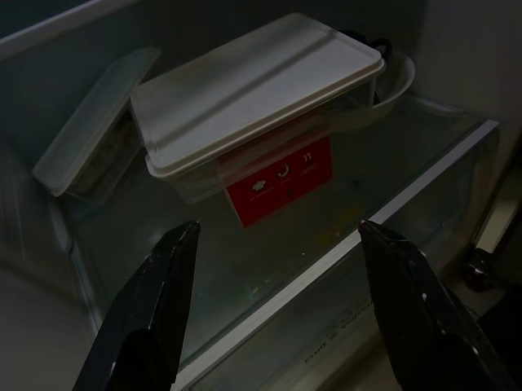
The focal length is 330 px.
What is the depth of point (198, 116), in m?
0.269
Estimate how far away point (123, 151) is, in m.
0.387
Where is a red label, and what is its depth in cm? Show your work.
Pixel: (282, 179)
Endpoints: (235, 207), (331, 158)
Size in the image = √((331 - 235)² + (207 - 158)²) = 108 px
Actual size ≈ 10.7 cm
Distance = focal length × actual size / size in the image = 330 × 10.7 / 108 = 32.7 cm
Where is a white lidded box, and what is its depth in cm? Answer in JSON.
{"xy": [253, 81], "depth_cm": 28.6}
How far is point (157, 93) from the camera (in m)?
0.311
